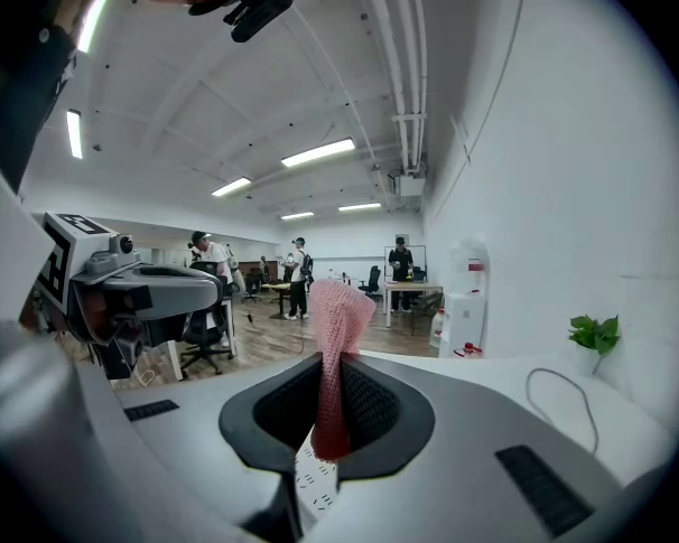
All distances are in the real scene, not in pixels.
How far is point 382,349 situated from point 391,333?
0.643 m

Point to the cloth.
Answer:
(336, 328)

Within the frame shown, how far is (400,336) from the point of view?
2.577 meters

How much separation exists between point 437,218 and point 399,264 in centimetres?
120.5

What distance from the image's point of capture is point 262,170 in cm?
367.2

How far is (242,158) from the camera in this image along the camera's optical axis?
3.096m

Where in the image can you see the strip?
[315, 467]

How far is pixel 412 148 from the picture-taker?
208.2 centimetres

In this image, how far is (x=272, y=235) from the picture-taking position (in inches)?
242.05

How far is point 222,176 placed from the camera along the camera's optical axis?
11.808ft

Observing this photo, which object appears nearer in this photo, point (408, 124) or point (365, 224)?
point (408, 124)

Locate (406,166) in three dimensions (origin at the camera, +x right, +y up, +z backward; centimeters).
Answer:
(116.8, 183.5, -258.6)

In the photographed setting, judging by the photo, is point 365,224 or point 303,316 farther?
point 365,224

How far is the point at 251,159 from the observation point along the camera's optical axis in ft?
10.430

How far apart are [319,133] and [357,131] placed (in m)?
0.702

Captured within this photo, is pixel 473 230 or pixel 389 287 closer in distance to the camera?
pixel 473 230

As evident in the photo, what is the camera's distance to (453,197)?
1967mm

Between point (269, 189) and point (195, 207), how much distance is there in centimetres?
222.9

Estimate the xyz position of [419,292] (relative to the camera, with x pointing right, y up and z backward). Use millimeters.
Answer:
(2011, -536, -4042)
